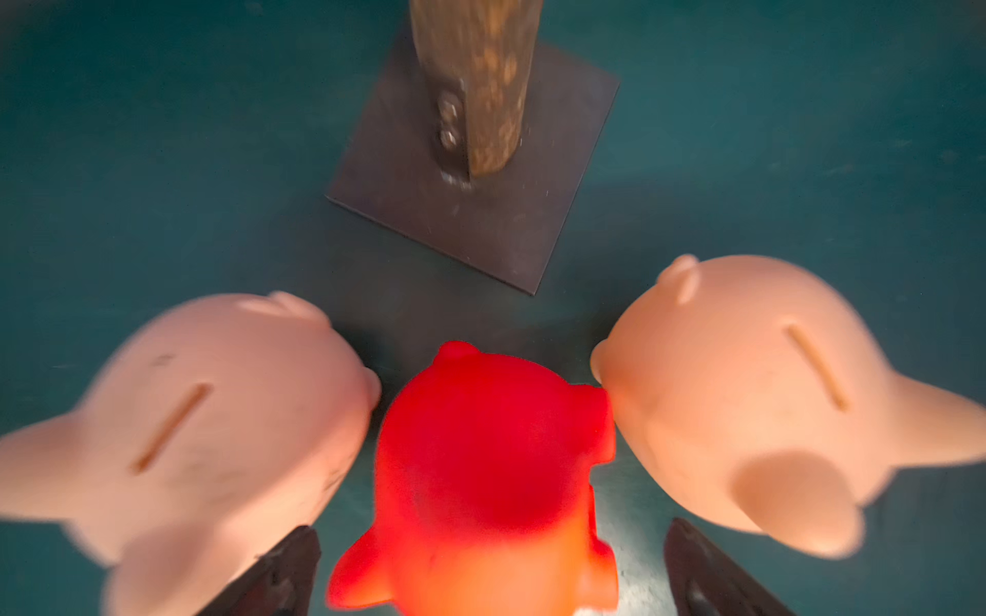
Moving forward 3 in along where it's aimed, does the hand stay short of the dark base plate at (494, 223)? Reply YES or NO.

YES

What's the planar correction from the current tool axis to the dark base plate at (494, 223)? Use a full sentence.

The alignment correction needed for the dark base plate at (494, 223) in the gripper's own frame is 0.2 in right and 1.6 in up.

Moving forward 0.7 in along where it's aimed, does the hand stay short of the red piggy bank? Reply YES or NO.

NO

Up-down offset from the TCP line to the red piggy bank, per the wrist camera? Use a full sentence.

From the hand camera's perspective, the red piggy bank is offset from the gripper centerline by 0.9 in down.

